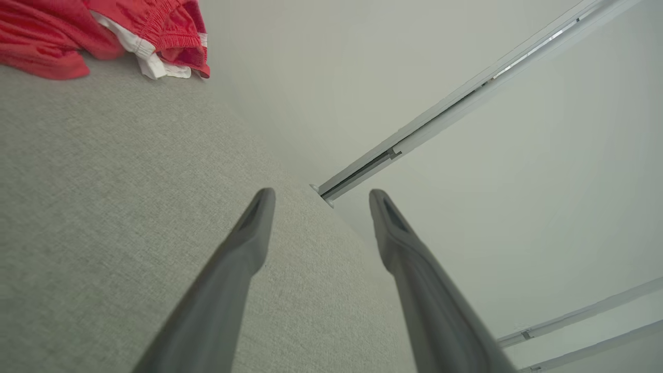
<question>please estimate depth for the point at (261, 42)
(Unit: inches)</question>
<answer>About 23.8 inches.</answer>
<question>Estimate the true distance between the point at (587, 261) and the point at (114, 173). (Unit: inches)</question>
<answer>Estimated: 51.4 inches.</answer>
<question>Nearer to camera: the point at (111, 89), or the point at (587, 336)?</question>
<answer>The point at (111, 89) is closer to the camera.</answer>
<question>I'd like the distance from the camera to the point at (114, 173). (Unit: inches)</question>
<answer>Somewhere near 7.4 inches.</answer>
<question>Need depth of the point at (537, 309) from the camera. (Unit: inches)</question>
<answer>About 38.6 inches.</answer>
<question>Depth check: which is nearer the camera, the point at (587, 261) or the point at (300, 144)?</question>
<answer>The point at (300, 144) sits closer.</answer>
